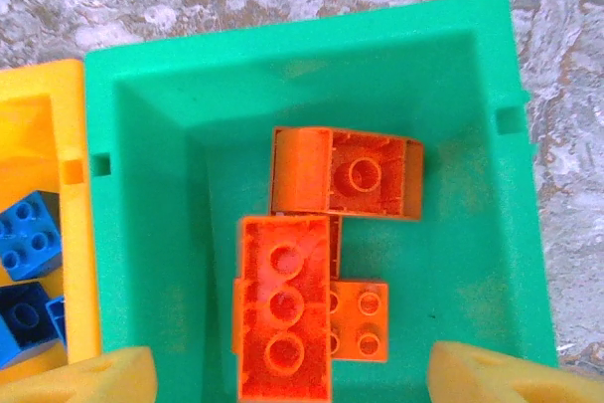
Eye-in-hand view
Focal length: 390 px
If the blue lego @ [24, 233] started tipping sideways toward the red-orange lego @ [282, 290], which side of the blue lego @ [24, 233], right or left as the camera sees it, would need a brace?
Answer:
right
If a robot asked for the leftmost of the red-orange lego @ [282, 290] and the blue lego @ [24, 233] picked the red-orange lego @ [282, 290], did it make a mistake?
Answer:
yes
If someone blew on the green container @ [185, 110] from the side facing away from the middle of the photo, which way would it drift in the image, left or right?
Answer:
right
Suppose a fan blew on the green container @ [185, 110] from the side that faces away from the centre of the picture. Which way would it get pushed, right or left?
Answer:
right
